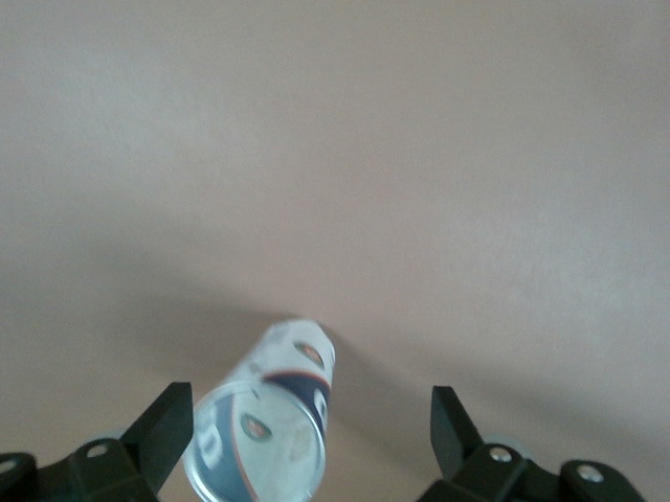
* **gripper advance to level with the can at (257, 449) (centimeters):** 6
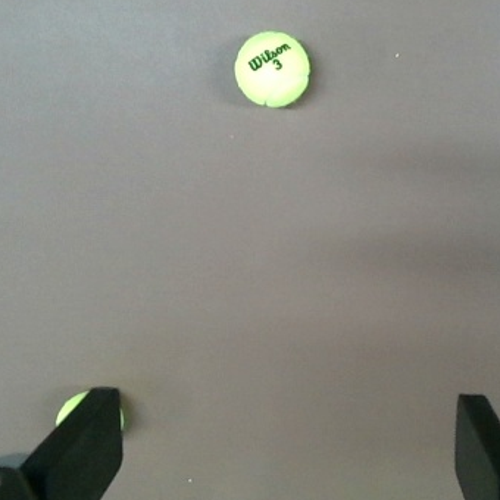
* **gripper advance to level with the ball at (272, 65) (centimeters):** 35
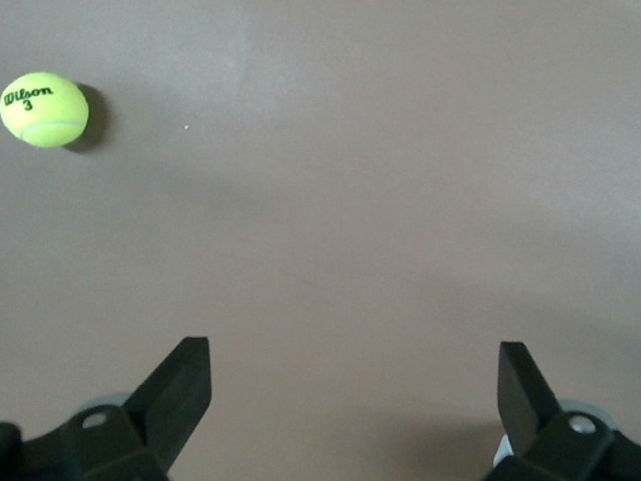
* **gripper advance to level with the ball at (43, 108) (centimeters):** 27
